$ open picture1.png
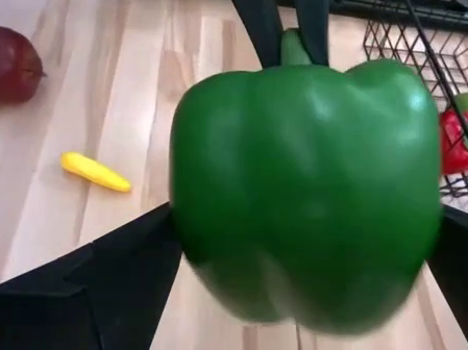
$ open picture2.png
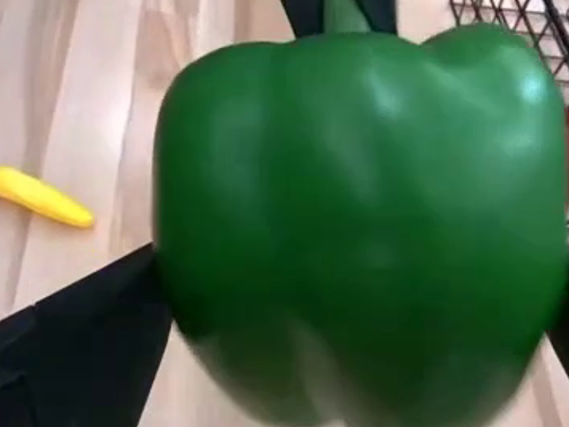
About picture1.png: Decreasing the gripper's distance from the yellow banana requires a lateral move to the left.
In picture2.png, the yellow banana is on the left.
